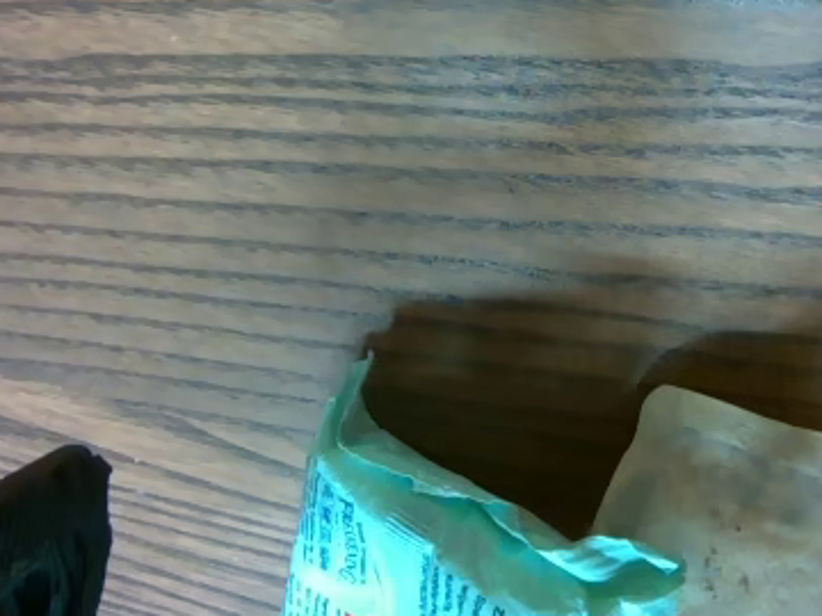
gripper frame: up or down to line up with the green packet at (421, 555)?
Down.
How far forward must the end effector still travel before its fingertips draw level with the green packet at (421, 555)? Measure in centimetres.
1.6 centimeters.
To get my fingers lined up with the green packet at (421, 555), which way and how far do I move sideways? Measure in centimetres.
1.2 centimeters left.
